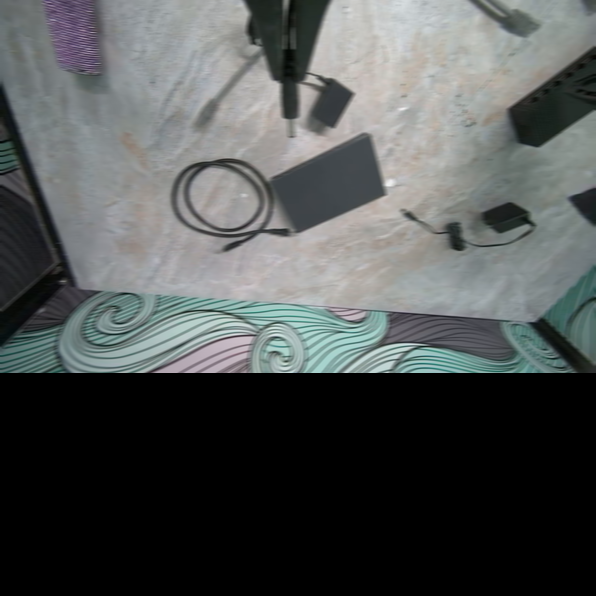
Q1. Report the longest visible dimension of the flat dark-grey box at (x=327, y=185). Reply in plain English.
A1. 15.9 centimetres, roughly.

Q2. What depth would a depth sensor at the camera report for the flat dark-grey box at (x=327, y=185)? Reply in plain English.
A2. 32.6 centimetres from the camera.

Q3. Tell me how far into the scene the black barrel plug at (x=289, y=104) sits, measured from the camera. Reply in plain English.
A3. Around 9.3 centimetres.

